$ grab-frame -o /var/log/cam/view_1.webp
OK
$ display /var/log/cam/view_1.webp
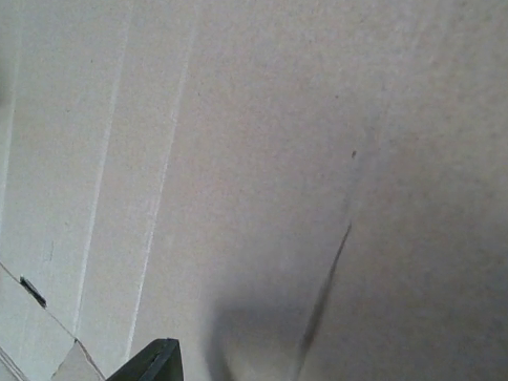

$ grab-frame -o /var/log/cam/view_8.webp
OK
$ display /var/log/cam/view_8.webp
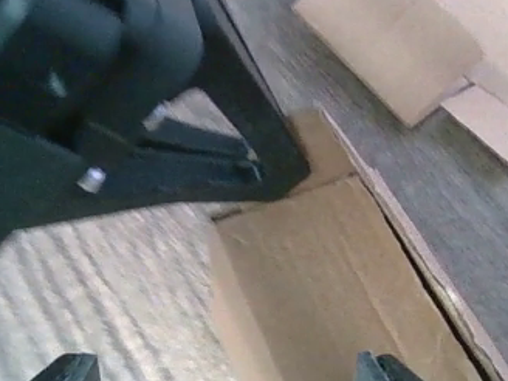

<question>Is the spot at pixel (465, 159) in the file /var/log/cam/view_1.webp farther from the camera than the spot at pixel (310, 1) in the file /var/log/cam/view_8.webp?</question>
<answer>nope</answer>
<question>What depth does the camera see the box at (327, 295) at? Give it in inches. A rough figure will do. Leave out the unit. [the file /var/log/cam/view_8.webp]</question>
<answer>7</answer>
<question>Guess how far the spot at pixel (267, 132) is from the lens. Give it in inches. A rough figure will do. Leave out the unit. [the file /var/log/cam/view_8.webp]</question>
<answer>6</answer>
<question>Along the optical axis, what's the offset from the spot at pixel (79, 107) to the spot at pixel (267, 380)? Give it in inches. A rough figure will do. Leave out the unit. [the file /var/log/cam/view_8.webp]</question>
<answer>3</answer>
